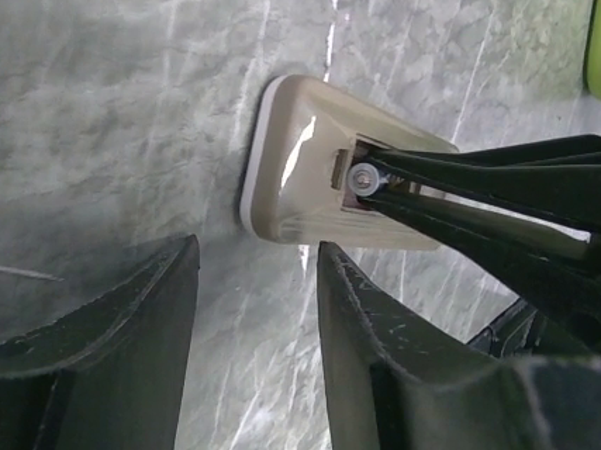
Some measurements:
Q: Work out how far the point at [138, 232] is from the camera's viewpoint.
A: About 138 mm.
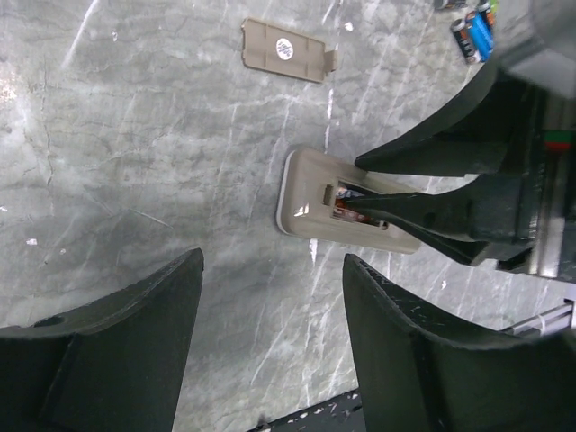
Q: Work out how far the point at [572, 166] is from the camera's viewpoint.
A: About 104 mm.
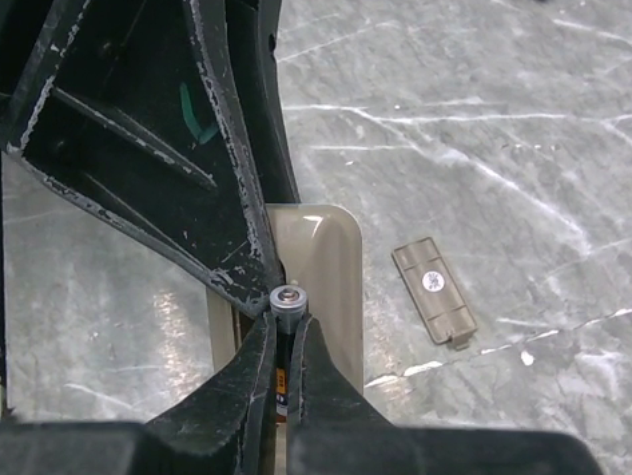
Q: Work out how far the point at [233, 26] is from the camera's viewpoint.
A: About 163 mm.
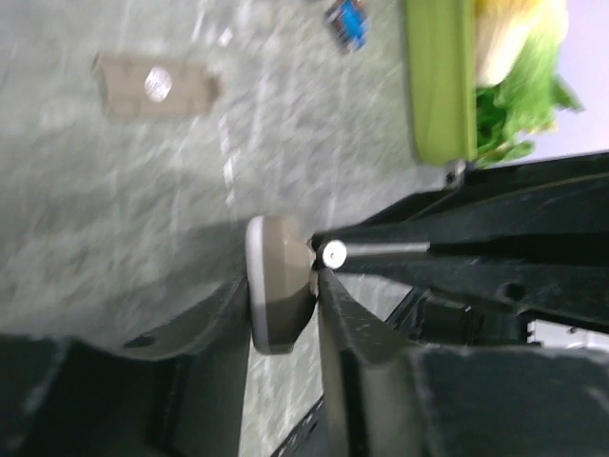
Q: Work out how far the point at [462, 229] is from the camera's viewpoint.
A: About 148 mm.
